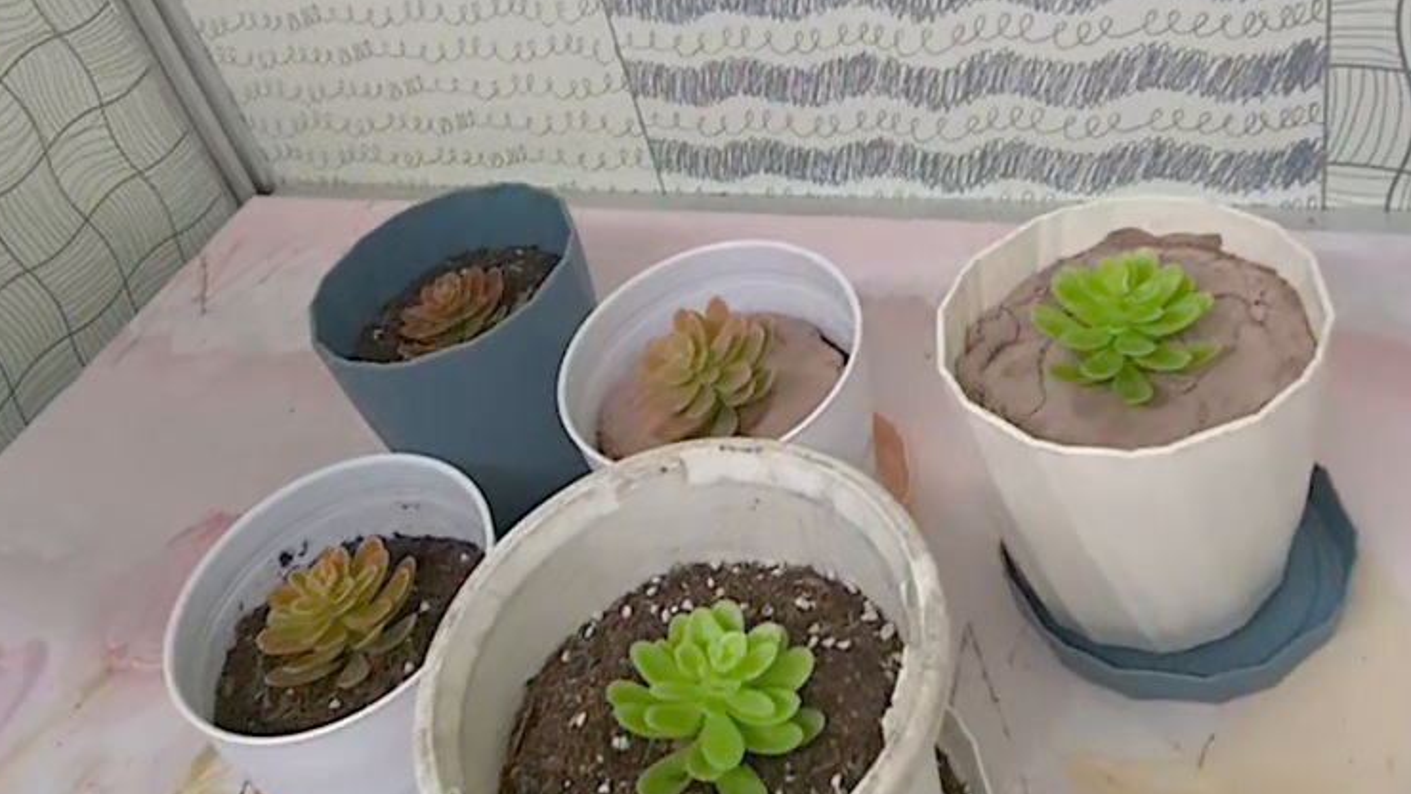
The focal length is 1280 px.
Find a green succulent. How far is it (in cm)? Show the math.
Pixel: (716, 695)
Edge pixels: (631, 659), (776, 755)
Size in pixels = √((776 - 631)² + (755 - 659)²) = 174 px
True size ≈ 5.2 cm
Depth = focal length · true size / size in pixels = 1280 · 5.2 / 174 = 38.3 cm
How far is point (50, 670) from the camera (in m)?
0.683
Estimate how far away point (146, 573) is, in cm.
72.2
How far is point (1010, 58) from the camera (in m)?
0.715
